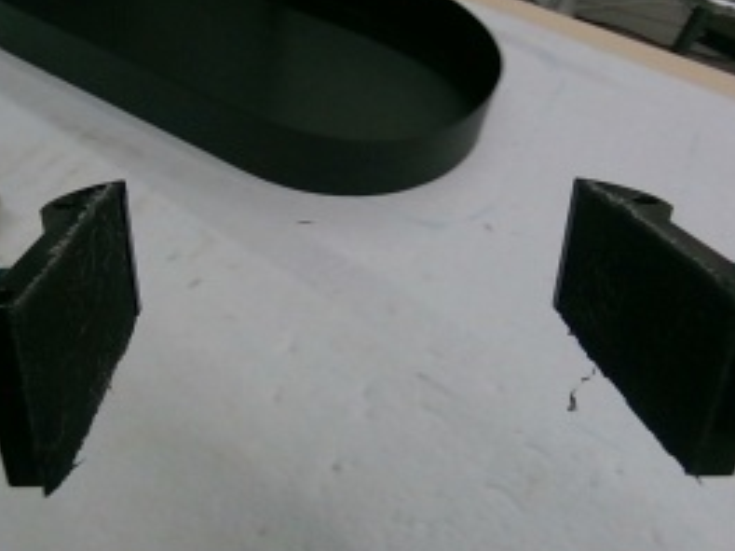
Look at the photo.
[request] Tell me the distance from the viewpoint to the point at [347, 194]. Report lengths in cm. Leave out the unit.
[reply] 25.5
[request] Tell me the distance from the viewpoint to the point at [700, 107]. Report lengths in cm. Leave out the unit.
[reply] 35.5
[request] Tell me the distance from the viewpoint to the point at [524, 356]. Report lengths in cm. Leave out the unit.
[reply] 22.0
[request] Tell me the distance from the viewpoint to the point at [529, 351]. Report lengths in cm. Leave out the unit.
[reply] 22.2
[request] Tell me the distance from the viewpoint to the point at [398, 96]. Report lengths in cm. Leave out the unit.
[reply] 31.0
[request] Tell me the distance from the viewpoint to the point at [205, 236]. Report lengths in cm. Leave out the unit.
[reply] 22.6
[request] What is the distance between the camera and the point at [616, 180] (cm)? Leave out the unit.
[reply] 29.7
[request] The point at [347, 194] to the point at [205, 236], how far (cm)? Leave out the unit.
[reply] 6.4
